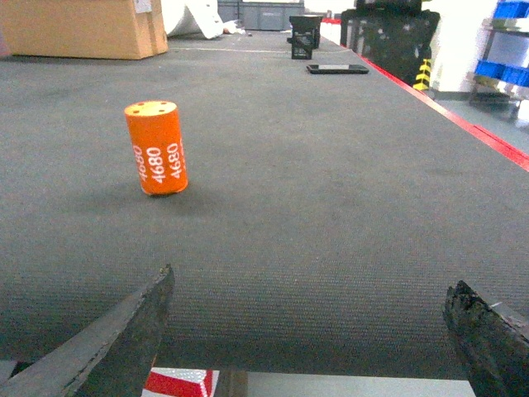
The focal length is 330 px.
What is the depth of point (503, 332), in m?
0.08
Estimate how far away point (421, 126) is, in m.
0.53
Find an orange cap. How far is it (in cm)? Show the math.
Location: (155, 148)
Endpoints: (149, 101), (163, 195)
Size in the image = sqrt((163 - 149)^2 + (195 - 101)^2) = 95 px
Actual size ≈ 8.7 cm
Depth = focal length * actual size / size in the image = 330 * 8.7 / 95 = 30.2 cm
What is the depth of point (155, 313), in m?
0.09
